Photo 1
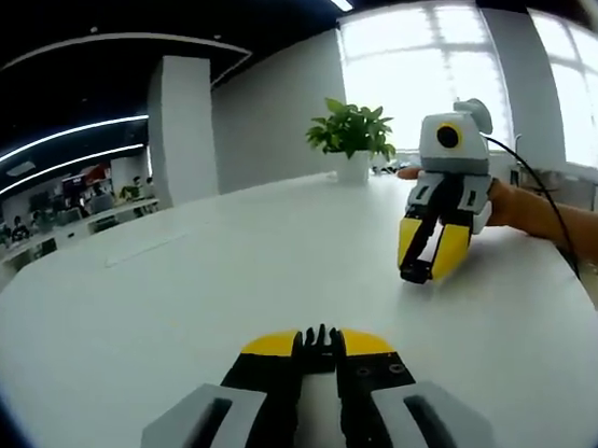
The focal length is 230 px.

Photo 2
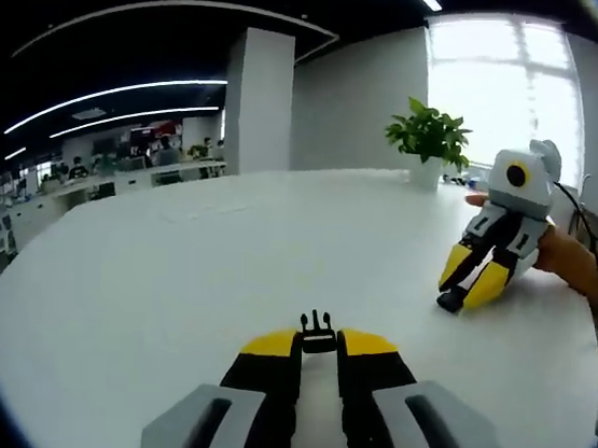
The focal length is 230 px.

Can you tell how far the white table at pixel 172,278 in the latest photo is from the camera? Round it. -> About 18 centimetres from the camera.
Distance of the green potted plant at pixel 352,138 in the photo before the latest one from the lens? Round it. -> It's roughly 83 centimetres from the lens.
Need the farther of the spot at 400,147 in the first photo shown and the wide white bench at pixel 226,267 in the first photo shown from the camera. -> The spot at 400,147 in the first photo shown is deeper.
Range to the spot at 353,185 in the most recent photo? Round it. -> It's about 68 centimetres away.
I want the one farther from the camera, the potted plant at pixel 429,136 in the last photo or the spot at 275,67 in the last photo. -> The spot at 275,67 in the last photo, by depth.
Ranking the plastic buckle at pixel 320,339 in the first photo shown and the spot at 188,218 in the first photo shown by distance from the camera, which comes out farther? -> The more distant is the spot at 188,218 in the first photo shown.
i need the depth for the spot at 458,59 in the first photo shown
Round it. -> Roughly 131 centimetres.
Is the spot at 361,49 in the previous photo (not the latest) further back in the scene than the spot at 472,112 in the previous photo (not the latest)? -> Yes.
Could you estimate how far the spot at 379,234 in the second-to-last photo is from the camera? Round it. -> 27 centimetres or so.
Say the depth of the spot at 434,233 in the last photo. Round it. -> The spot at 434,233 in the last photo sits about 30 centimetres away.
